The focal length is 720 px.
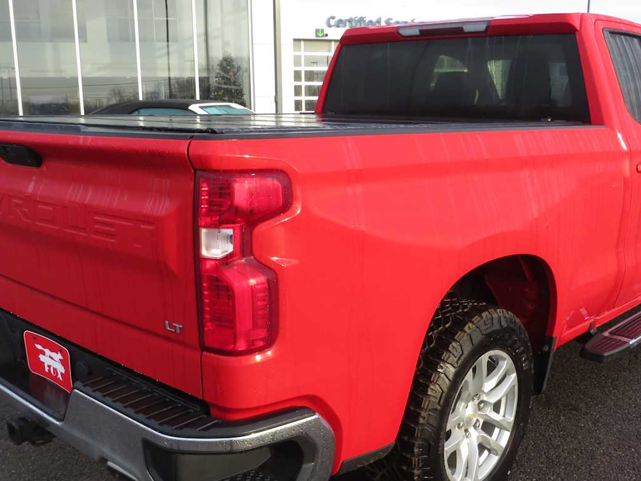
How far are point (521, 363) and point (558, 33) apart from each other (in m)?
1.63

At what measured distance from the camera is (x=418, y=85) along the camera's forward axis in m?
3.98

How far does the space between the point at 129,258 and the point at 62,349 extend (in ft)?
1.80

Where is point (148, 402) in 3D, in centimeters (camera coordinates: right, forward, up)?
(-48, 201, -45)

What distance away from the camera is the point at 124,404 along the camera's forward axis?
2.00 m

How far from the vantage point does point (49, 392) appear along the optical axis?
2446mm

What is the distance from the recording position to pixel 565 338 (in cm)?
321

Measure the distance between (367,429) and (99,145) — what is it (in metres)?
1.14

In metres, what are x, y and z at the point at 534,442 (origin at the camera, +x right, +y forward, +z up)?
(1.00, 3.33, -0.95)

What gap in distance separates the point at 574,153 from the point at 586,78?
0.61 metres

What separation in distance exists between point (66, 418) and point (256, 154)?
3.48 ft

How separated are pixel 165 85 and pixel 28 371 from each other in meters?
15.6

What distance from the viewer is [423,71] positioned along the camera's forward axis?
3.95m

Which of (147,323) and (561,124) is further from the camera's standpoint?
(561,124)

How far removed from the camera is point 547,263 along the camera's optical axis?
111 inches

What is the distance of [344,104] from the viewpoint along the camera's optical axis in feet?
14.5

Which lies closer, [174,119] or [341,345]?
[341,345]

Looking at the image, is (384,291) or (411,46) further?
(411,46)

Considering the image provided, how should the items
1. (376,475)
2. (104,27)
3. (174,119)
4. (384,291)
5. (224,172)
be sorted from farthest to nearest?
(104,27) > (174,119) > (376,475) > (384,291) > (224,172)

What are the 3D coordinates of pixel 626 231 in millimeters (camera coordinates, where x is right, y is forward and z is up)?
(1443, 3366, 44)

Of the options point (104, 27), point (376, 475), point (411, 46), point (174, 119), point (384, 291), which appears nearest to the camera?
point (384, 291)

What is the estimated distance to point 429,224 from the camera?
7.31 feet

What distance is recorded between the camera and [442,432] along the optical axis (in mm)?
2393
